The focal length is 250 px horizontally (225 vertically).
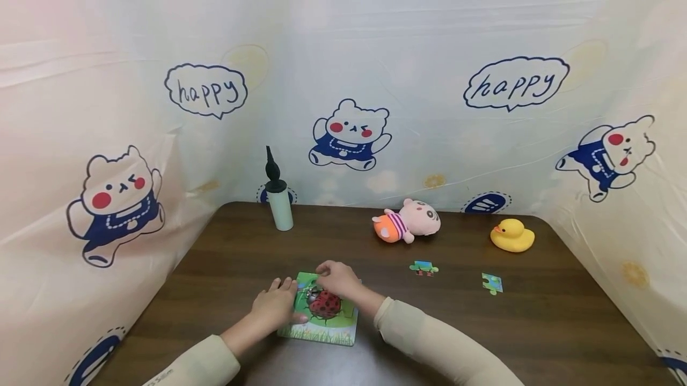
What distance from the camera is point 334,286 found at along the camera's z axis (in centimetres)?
44.1

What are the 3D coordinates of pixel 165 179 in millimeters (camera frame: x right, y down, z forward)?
(-418, -32, 562)

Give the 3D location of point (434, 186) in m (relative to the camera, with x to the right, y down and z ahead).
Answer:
(0.231, -0.017, 0.711)

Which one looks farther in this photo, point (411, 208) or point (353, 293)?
point (411, 208)

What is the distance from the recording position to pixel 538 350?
470 millimetres

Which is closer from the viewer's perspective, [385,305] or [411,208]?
[385,305]

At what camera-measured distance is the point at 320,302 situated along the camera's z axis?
21.05 inches

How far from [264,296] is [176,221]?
318 millimetres

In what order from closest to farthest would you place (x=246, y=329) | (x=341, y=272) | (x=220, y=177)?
(x=246, y=329)
(x=341, y=272)
(x=220, y=177)

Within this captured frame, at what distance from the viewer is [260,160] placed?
2.255ft

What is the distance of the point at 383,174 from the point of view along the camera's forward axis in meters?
0.696

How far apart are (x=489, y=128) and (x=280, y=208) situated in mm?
551

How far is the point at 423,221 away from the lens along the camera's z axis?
66.4 cm

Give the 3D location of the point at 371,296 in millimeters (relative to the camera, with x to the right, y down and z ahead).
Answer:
(32, 194, 424)

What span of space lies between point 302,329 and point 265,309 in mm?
105

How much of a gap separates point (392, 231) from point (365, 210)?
18.6 centimetres

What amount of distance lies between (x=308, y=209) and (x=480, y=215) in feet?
1.839

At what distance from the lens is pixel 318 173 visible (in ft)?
2.326

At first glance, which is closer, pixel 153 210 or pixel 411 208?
pixel 153 210

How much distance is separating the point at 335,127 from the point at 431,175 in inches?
11.65

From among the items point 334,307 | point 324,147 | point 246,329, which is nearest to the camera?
point 246,329

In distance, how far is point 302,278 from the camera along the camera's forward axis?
579 millimetres

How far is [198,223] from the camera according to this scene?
27.24 inches
